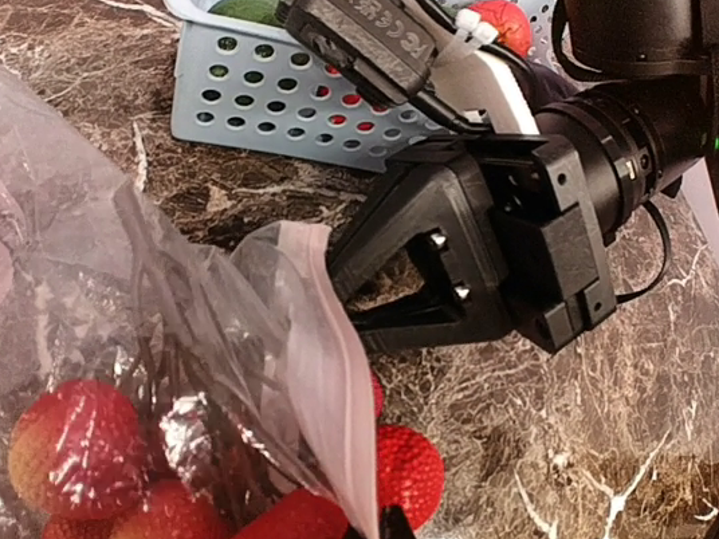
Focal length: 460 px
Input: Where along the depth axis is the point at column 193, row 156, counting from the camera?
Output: 21.1 cm, roughly.
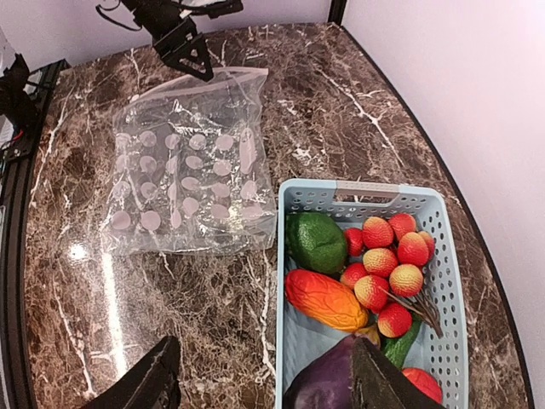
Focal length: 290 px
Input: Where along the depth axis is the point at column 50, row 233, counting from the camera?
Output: 35.7 cm, roughly.
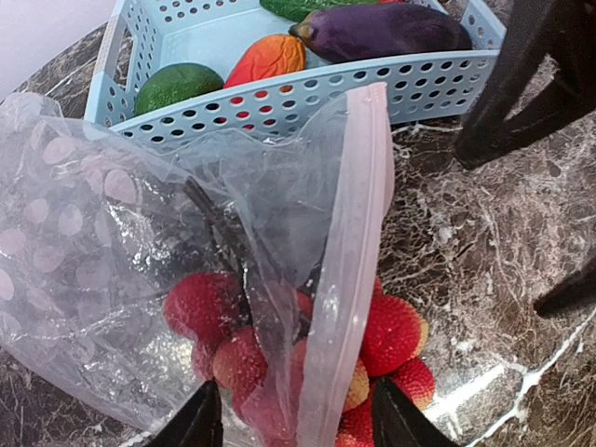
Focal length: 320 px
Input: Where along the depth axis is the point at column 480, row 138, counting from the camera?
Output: 9.1 cm, roughly.
